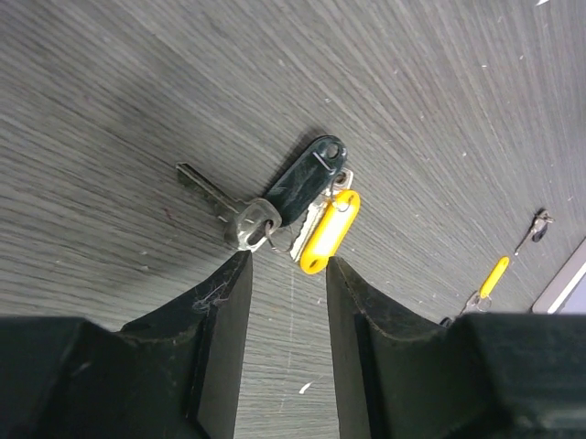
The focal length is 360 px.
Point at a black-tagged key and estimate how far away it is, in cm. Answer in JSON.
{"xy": [322, 160], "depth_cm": 15.6}
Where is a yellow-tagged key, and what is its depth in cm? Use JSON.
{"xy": [322, 246], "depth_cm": 18.4}
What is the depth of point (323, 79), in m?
0.148
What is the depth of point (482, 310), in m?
0.380
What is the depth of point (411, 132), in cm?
19.5
